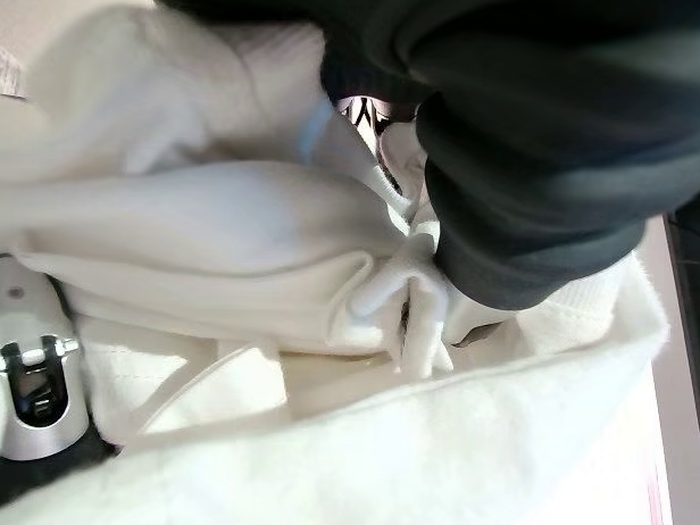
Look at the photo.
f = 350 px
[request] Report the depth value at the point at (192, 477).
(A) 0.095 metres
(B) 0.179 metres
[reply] (A) 0.095 metres
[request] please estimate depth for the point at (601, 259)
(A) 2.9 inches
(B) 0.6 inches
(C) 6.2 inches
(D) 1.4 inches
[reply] (A) 2.9 inches
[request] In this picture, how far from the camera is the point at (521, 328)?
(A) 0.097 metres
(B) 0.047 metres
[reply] (A) 0.097 metres
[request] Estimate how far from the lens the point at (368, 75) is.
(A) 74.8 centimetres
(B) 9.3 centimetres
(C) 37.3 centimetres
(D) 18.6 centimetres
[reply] (B) 9.3 centimetres
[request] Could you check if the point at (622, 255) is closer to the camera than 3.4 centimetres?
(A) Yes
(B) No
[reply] (B) No
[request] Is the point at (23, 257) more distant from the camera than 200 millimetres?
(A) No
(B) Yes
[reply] (A) No
